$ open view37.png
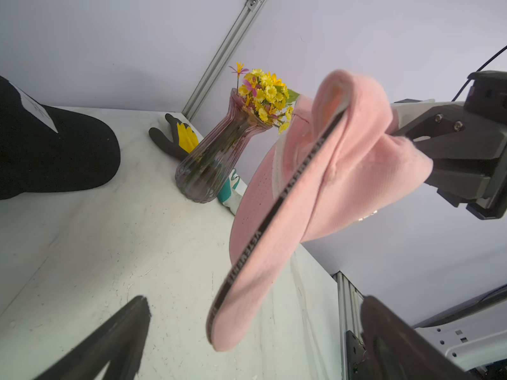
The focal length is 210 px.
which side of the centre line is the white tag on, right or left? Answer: left
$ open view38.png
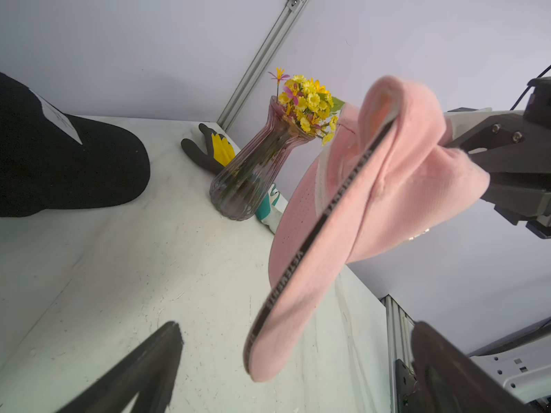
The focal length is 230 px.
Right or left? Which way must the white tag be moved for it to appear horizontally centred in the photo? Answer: right
